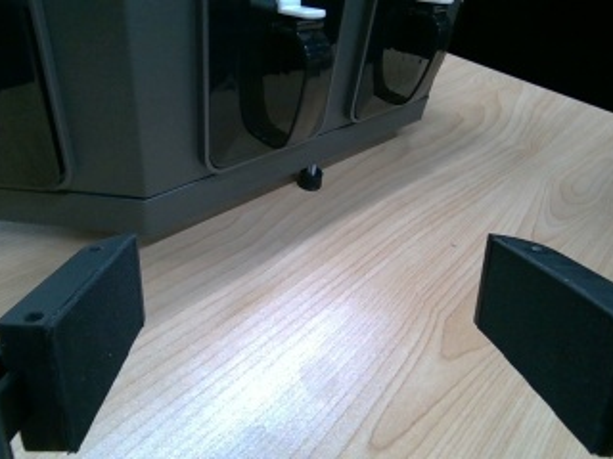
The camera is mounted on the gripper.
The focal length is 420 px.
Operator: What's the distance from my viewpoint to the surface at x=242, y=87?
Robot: Around 16.5 centimeters.
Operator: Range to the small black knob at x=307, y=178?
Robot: Around 25.2 centimeters.
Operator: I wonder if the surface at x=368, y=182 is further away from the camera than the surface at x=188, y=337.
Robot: Yes.
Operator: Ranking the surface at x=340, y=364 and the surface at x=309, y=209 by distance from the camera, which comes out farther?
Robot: The surface at x=309, y=209.
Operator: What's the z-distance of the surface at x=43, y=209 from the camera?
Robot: Around 16.4 centimeters.
